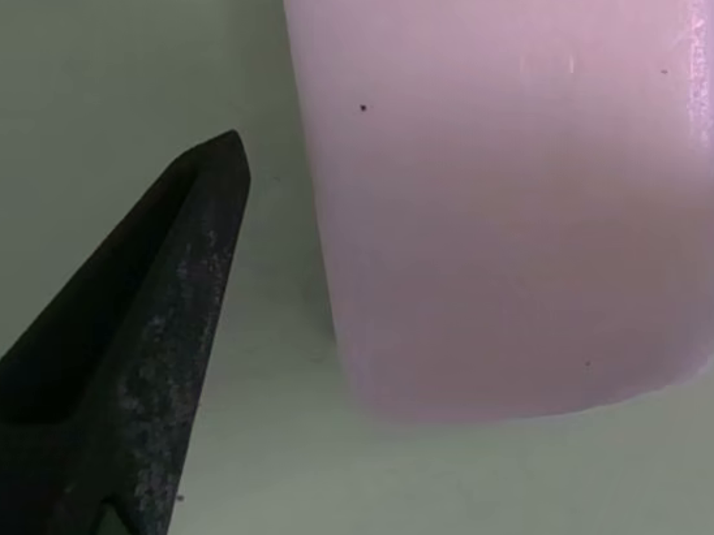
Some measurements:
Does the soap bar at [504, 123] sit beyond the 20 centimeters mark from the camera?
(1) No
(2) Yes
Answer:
1
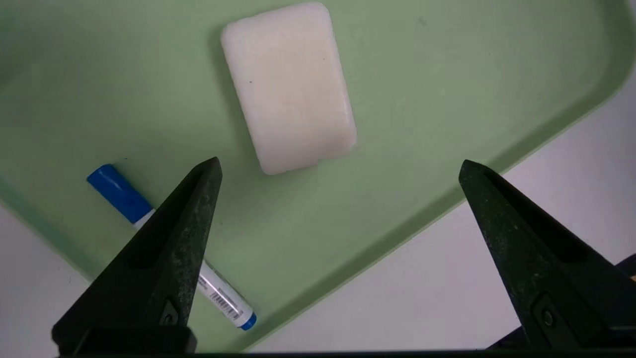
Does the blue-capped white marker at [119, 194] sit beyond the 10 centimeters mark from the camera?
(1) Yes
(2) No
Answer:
1
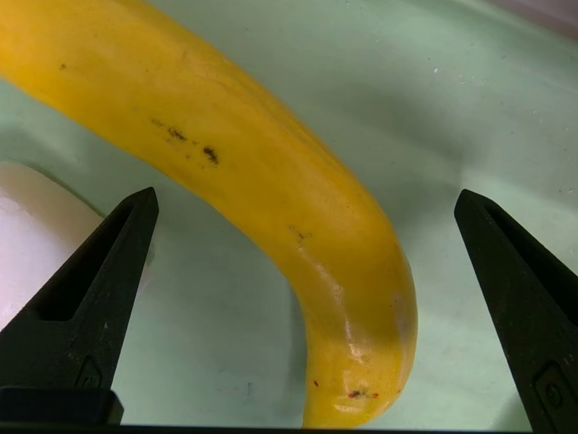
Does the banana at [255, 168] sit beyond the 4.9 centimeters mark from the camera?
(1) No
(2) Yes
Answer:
2
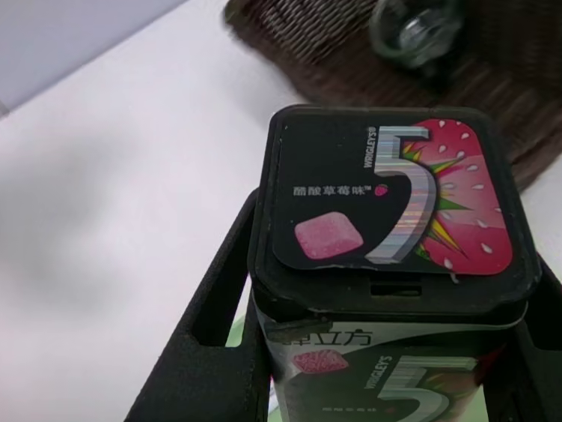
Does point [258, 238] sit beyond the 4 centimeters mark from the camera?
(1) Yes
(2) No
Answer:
1
